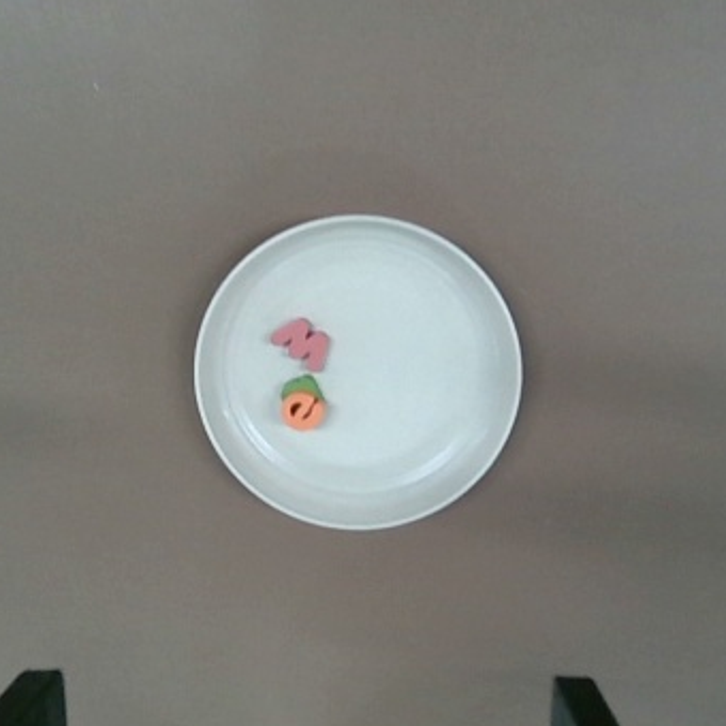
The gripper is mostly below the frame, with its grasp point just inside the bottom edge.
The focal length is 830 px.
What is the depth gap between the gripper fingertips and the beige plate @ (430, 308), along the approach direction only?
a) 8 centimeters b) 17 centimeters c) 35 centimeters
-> c
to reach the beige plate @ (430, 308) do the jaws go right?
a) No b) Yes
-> b
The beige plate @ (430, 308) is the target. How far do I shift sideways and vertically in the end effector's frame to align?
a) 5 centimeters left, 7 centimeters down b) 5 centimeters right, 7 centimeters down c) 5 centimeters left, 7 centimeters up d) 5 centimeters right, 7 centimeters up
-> d
